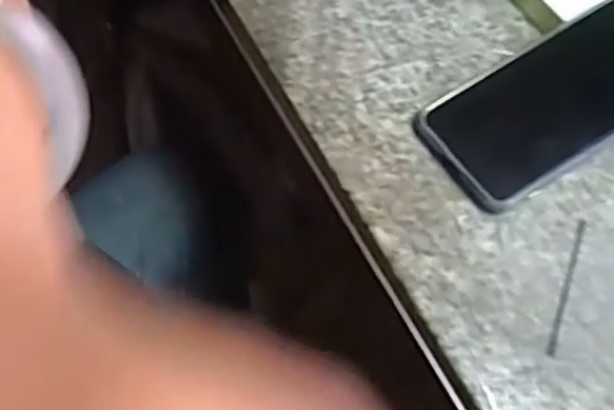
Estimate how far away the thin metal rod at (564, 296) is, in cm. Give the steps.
Endpoints: (583, 218), (549, 357)
True span: about 7.6 cm
Apparent span = sqrt((583 - 549)^2 + (357 - 218)^2) = 143 px
Focal length: about 740 px
Depth = focal length * true span / apparent span = 740 * 7.6 / 143 = 39.3 cm
